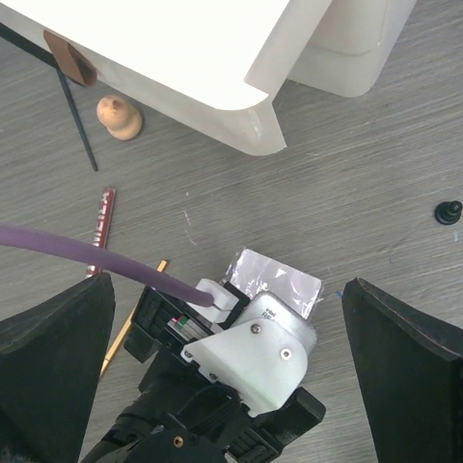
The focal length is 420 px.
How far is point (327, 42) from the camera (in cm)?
32.9
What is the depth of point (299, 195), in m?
0.404
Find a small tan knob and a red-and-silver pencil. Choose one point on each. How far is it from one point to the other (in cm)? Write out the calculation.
Small tan knob: at (119, 116), depth ≈ 41.0 cm
Red-and-silver pencil: at (108, 200), depth ≈ 43.6 cm
Gap across the image ≈ 8.3 cm
Depth gap = 43.6 - 41.0 = 2.6 cm
Total distance = sqrt(gap across the image^2 + depth gap^2) = sqrt(8.3^2 + 2.6^2) = 8.7 cm
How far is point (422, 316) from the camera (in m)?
0.104
